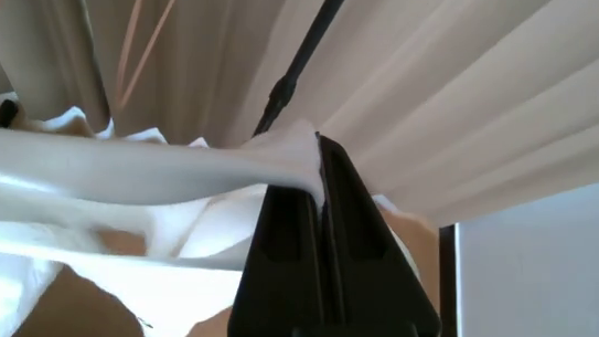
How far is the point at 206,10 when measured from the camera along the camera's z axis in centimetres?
73.8

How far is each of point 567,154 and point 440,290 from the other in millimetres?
769

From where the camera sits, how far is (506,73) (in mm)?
744

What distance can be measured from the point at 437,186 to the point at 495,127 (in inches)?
16.31

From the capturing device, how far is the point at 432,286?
152.5 centimetres

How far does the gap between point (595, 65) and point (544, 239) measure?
666mm

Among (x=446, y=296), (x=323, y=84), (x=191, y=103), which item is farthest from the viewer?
(x=446, y=296)

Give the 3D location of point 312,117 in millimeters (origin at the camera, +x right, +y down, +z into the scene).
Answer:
(38, -144, 1025)

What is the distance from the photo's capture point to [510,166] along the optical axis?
109.8 centimetres

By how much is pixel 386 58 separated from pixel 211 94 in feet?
1.818

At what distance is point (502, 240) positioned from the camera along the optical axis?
51.66 inches

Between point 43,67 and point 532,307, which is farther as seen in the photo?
point 532,307

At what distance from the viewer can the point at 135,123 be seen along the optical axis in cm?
118.7

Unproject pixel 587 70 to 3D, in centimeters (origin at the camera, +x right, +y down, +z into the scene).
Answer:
(55.8, -19.1, 71.0)

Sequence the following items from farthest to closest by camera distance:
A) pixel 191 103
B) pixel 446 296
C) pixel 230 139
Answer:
pixel 446 296
pixel 230 139
pixel 191 103

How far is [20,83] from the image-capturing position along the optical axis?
39.79 inches

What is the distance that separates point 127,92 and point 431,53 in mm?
815

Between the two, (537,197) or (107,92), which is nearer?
(107,92)

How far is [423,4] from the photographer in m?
0.626

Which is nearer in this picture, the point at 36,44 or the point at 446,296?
the point at 36,44

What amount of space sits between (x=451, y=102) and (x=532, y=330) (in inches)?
30.99

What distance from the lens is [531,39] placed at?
0.657 meters

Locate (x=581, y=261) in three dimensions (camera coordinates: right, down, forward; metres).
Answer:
(0.801, 0.263, 1.045)
